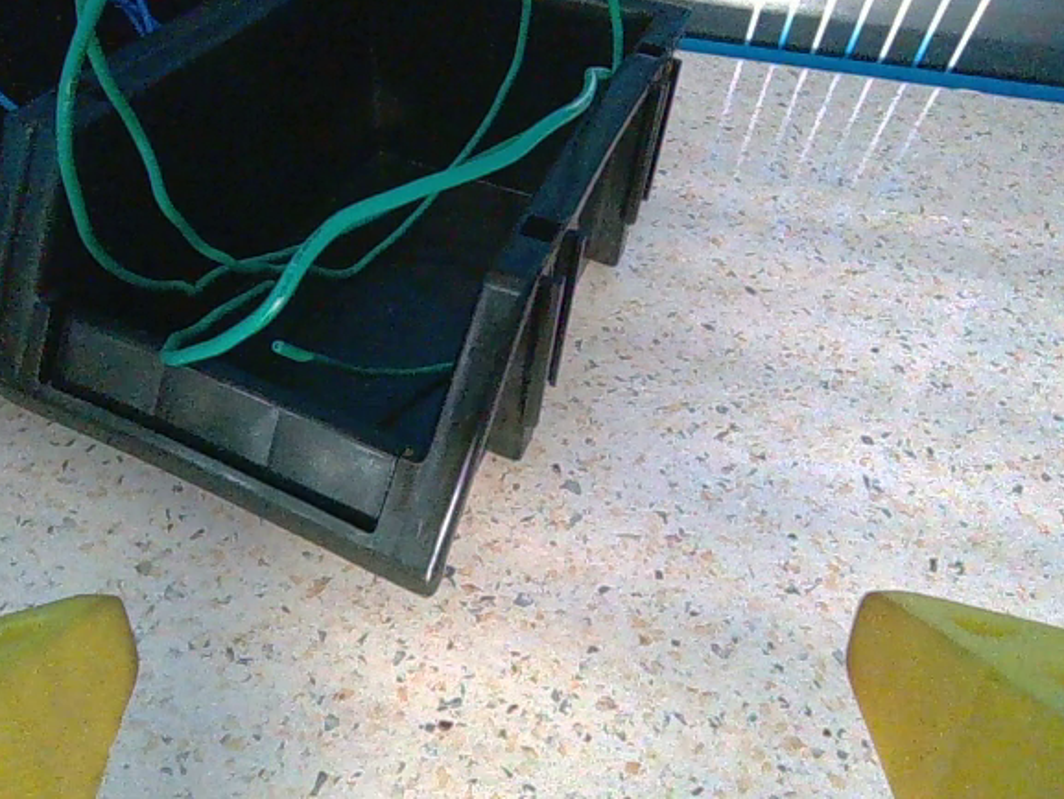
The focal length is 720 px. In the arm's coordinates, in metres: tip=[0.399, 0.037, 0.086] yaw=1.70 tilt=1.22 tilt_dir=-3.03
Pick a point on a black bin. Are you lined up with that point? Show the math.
Black bin: pixel (338, 78)
Going straight down, the gripper lands at: (467, 785)
Offset right in the image ≈ -0.049 m
Offset up in the image ≈ 0.206 m
Image right, in the arm's axes = (cos(yaw), sin(yaw)) = (cos(1.70), sin(1.70)) = (-0.129, 0.992)
Image up, in the arm's axes = (-sin(yaw), cos(yaw)) = (-0.992, -0.129)
Move = offset right × image right + offset up × image up = -0.049 × (-0.129, 0.992) + 0.206 × (-0.992, -0.129) = (-0.198, -0.075) m
Target = tip + move = (0.399, 0.037) + (-0.198, -0.075) = (0.201, -0.038) m
Distance to move = √((-0.198)² + (-0.075)²) = 0.212 m
Lined up (within 0.02 m)? 0.212 ≥ 0.02, so no
